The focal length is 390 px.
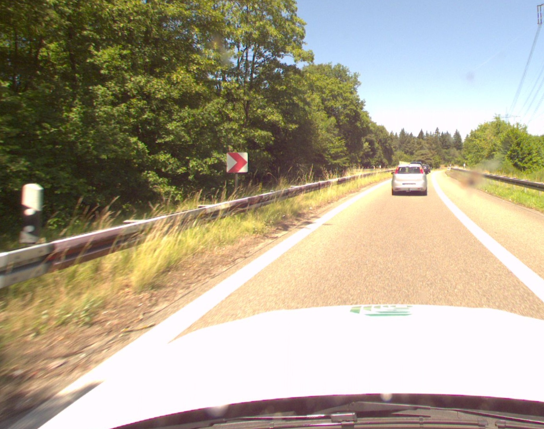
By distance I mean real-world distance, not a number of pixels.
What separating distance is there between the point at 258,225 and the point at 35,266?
4.36 meters

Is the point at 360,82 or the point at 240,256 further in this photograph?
the point at 360,82

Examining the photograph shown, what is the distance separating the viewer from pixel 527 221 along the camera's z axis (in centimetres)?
875

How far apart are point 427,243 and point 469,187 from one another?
1757 cm

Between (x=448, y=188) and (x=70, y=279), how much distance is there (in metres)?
20.3

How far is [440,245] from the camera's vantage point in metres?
6.62

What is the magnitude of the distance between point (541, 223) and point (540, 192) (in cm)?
679

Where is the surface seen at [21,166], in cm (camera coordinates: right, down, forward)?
(-633, -139, 1235)

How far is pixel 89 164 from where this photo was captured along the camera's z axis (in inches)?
548

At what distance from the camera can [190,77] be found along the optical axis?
15.8 metres

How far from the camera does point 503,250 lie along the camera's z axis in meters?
5.99

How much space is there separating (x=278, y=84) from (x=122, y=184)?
13.4 m

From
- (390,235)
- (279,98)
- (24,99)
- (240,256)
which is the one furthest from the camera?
(279,98)

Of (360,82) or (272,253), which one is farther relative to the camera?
(360,82)

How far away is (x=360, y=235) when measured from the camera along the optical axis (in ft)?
26.2

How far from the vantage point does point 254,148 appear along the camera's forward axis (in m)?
29.8

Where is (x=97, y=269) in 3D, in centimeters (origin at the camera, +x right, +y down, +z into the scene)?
(-187, 58, 525)

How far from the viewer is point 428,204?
13194 millimetres

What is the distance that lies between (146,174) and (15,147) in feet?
16.5

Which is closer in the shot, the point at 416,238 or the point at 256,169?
the point at 416,238

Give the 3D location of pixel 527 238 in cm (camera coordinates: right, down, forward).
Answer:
(497, 56, 674)

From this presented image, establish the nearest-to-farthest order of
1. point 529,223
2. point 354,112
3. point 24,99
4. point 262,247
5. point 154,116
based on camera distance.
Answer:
point 262,247 → point 529,223 → point 24,99 → point 154,116 → point 354,112

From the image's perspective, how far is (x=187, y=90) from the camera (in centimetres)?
1582
